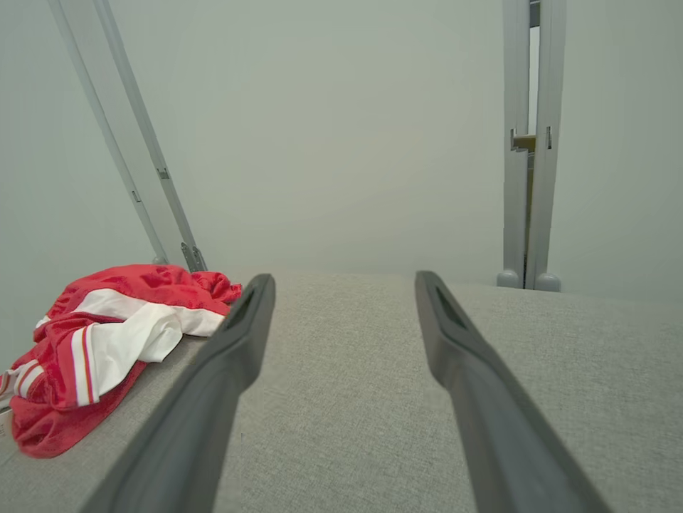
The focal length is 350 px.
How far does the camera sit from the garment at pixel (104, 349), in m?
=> 0.344 m
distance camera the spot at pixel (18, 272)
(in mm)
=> 801 mm
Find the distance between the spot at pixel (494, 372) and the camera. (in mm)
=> 77 mm
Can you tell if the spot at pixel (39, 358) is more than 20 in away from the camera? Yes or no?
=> No
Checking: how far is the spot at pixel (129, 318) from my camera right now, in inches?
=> 14.8 in
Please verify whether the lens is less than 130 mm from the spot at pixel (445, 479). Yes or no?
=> No
